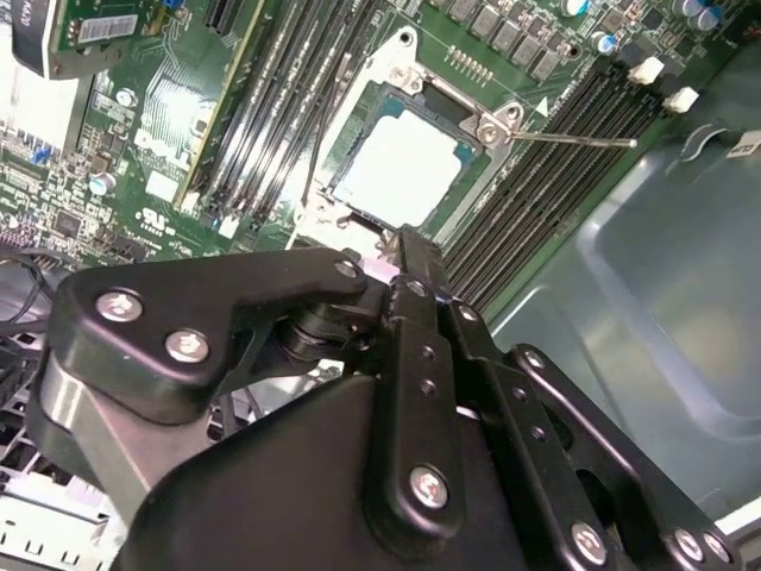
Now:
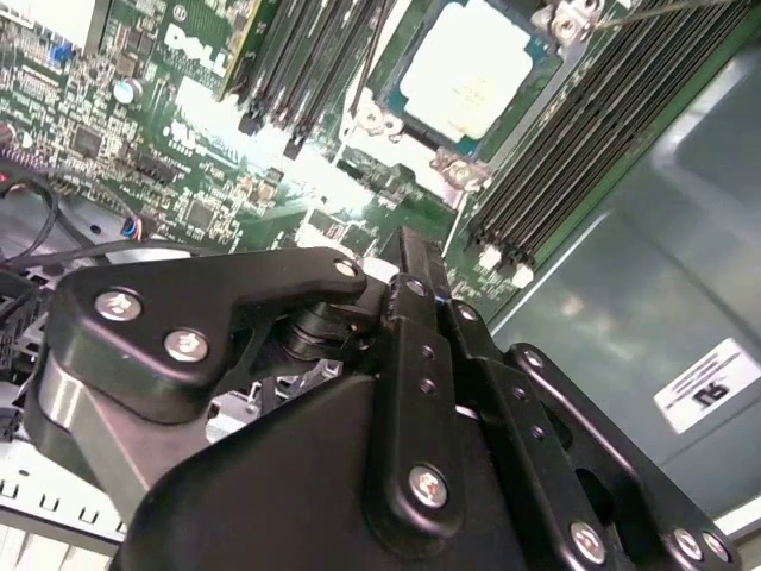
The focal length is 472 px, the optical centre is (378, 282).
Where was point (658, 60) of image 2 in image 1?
[576, 158]
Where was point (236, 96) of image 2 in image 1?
[197, 194]
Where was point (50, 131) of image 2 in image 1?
[34, 215]
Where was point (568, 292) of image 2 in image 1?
hidden
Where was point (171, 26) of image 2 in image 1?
[140, 131]
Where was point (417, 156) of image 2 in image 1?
[364, 240]
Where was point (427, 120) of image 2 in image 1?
[370, 212]
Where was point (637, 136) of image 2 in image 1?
[563, 220]
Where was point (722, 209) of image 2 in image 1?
[621, 304]
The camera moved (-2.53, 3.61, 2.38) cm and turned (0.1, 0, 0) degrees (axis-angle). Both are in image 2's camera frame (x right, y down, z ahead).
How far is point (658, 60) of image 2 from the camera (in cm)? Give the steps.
Match in image 1: (576, 158)
Lens distortion: small
Without the rotation = (576, 158) rotated by (-0.1, 0, 0) degrees = (576, 159)
Shift in y = 159 - 60 = 99 px
Pixels from centre = 159 - 282 = -123 px
Depth = (focal length * move down - pixels from centre * move ahead) / shift = (472 * 3.61 - (-123) * 2.38) / 99 = (1703.92 - (-292.74)) / 99 = 1996.66 / 99 = 20.2 cm
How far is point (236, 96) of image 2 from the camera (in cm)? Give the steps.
Match in image 1: (197, 194)
Lens distortion: small
Without the rotation = (197, 194) rotated by (-0.1, 0, 0) degrees = (197, 195)
Shift in y = 195 - 96 = 99 px
Pixels from centre = 195 - 282 = -87 px
Depth = (focal length * move down - pixels from centre * move ahead) / shift = (472 * 3.61 - (-87) * 2.38) / 99 = (1703.92 - (-207.06)) / 99 = 1910.98 / 99 = 19.3 cm
